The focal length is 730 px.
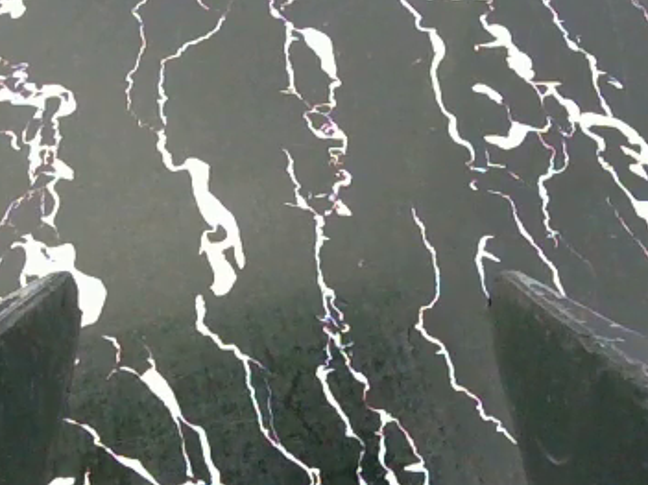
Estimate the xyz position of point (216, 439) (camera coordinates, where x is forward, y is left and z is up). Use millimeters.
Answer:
(206, 30, -55)

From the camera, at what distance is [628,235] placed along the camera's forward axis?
0.789 feet

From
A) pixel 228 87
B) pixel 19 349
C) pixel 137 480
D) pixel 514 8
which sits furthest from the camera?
pixel 514 8

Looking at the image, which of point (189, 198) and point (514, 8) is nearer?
point (189, 198)

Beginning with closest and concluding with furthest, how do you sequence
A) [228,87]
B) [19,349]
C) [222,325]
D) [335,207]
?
1. [19,349]
2. [222,325]
3. [335,207]
4. [228,87]

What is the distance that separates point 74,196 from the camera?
24.0cm

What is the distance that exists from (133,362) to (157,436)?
23mm

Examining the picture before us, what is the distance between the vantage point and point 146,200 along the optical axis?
0.241m

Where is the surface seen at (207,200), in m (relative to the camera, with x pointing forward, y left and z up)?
(0.242, 0.039, 0.014)

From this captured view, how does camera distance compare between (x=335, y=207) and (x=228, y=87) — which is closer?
(x=335, y=207)

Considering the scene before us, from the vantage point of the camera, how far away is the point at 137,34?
0.275m

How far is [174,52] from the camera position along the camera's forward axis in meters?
0.271

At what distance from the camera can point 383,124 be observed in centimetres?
25.8

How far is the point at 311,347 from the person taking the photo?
21.9 centimetres

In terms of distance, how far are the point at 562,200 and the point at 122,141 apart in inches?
6.01

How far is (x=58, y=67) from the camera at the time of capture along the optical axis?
0.266 m

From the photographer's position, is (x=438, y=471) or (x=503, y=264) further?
(x=503, y=264)

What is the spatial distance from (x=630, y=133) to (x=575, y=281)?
0.213ft

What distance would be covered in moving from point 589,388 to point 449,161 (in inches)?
6.19

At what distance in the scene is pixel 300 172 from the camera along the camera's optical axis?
0.248m

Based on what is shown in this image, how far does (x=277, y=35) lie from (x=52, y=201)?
0.348 feet

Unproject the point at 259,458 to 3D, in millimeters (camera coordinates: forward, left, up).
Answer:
(204, 18, -60)

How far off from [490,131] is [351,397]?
0.354ft
